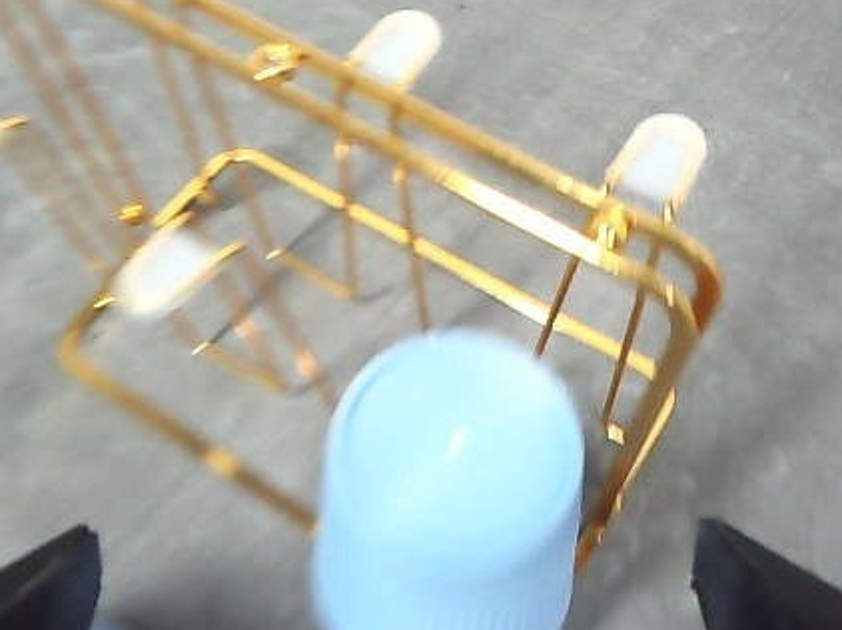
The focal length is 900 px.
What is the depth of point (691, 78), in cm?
41.5
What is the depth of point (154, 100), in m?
0.436
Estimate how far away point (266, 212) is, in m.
0.403
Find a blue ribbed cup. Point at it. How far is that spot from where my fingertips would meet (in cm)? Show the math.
Where the fingertips would meet: pixel (404, 552), depth ≈ 12.3 cm
Blue ribbed cup: pixel (453, 463), depth ≈ 19.2 cm
Forward = object depth - fingertip depth = 19.2 - 12.3 = 6.9 cm
Right of the fingertips ≈ 1.1 cm
Down from the fingertips ≈ -0.2 cm
Distance = √(forward² + right² + down²) = √(6.9² + 1.1² + (-0.2)²) = 7.0 cm
